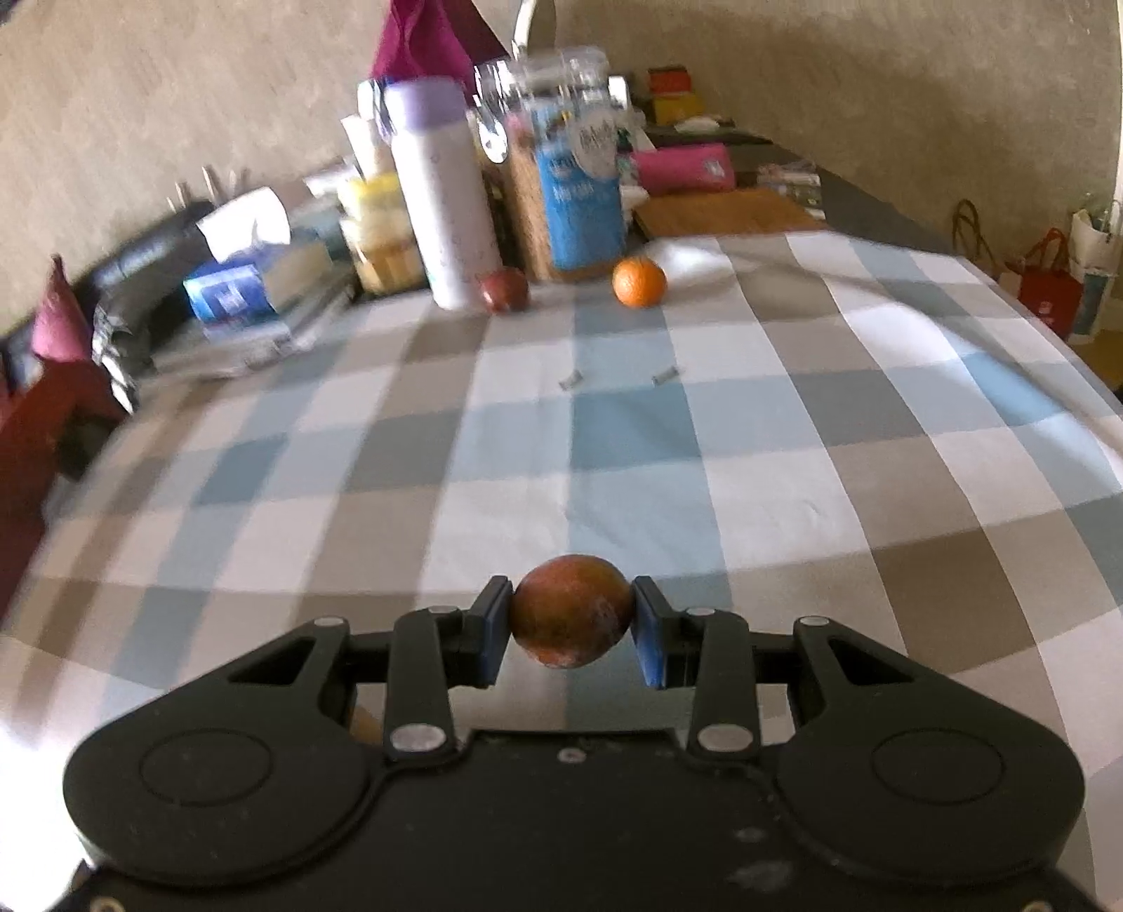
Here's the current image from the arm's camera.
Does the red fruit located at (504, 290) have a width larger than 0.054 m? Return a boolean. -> false
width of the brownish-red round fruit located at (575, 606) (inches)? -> About 1.2 in across.
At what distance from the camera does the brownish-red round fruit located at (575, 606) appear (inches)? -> 4.8 in or so.
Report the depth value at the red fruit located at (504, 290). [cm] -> Approximately 37.6 cm.
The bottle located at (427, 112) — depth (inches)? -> About 12.4 in.
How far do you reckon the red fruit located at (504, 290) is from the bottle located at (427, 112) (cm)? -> Roughly 15.5 cm in a straight line.
